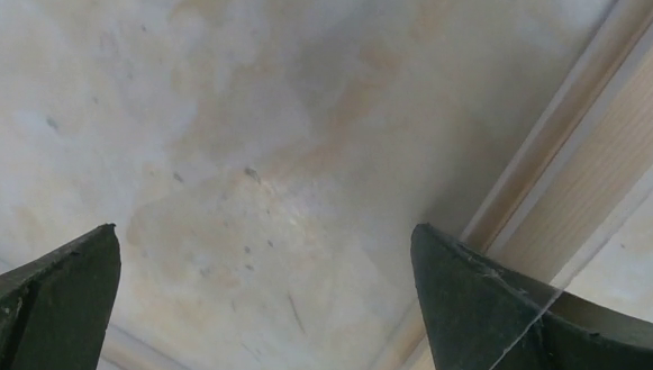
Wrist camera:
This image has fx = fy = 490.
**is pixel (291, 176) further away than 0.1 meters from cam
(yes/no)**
yes

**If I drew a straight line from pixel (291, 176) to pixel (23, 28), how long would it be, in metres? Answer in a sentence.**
I get 0.11 meters.

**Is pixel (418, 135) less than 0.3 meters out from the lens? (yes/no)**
yes

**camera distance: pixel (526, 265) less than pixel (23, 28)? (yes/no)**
yes

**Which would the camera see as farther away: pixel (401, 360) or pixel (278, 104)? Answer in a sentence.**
Pixel (401, 360) lies farther out.

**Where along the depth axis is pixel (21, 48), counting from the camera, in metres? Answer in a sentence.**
Its depth is about 0.17 meters.

